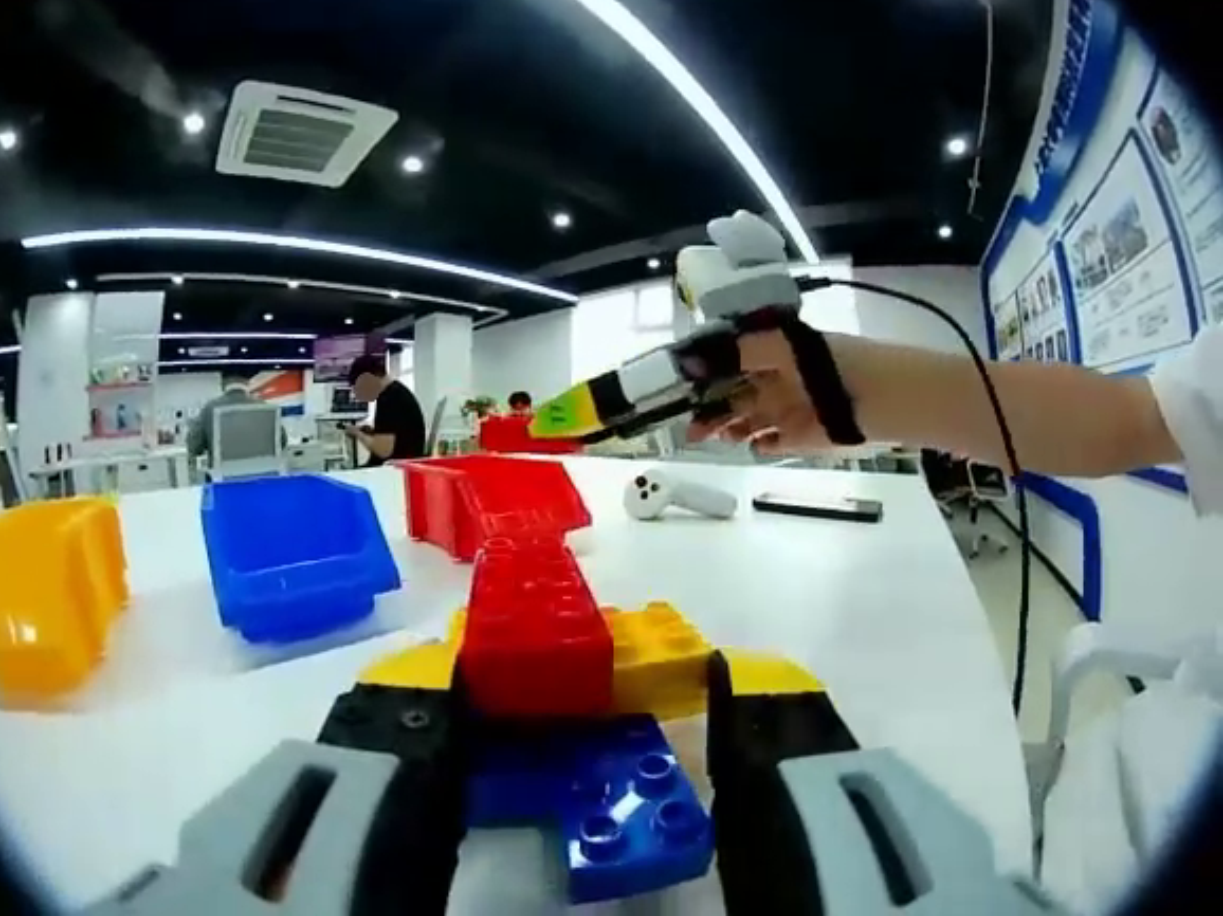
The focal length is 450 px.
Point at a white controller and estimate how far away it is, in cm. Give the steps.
Pixel: (652, 491)
Opposite edges: (625, 495), (731, 495)
Span in pixels = 731 - 625 = 106 px
True span: about 12.2 cm
Depth = focal length * true span / span in pixels = 450 * 12.2 / 106 = 51.8 cm
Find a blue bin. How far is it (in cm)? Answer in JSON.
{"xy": [271, 593], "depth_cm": 18.6}
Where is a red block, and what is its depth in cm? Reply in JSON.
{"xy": [538, 639], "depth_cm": 9.6}
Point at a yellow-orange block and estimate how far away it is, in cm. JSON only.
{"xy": [661, 652], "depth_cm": 10.5}
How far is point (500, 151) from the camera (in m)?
2.59
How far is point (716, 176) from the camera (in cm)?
297.8
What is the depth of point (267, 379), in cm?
515.8
